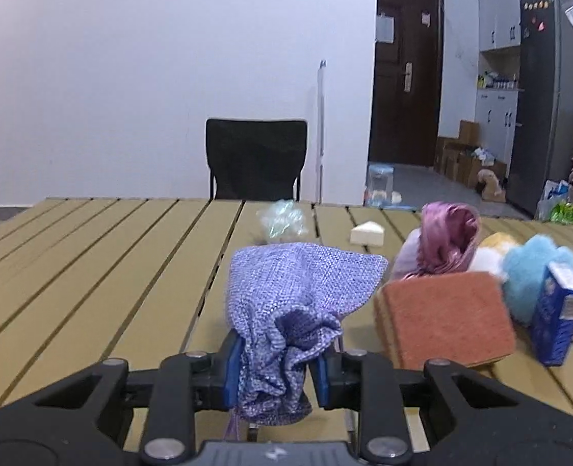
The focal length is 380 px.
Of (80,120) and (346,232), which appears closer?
(346,232)

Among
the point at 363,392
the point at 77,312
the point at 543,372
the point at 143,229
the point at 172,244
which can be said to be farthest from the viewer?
the point at 143,229

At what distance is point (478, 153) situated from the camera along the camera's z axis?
3459 mm

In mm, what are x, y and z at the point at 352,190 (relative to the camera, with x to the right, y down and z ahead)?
(324, -210, 1864)

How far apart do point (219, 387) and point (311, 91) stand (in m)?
1.762

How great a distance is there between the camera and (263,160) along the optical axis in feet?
4.404

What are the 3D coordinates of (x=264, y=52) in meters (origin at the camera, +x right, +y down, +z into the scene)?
(-0.098, -0.845, 1.646)

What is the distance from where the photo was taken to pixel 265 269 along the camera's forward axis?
0.525 feet

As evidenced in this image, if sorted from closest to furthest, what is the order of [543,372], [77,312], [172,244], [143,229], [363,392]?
[363,392]
[543,372]
[77,312]
[172,244]
[143,229]

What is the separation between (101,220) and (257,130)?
0.858 m

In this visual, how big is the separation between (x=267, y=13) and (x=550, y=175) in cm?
219.4

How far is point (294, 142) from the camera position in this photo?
132.7cm

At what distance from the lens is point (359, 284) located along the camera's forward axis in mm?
177

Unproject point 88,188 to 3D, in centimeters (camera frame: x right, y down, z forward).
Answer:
(-107.4, -24.8, 186.5)

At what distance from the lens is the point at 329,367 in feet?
0.355

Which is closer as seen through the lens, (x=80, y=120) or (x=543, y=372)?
(x=543, y=372)

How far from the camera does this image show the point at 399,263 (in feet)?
1.199

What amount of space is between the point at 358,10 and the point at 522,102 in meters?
1.842

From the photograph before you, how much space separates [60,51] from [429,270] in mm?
2101

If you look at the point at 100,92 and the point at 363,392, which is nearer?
the point at 363,392

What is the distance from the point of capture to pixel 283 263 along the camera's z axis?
0.167m

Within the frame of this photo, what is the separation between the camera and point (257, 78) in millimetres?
1688

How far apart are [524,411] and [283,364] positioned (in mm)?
82
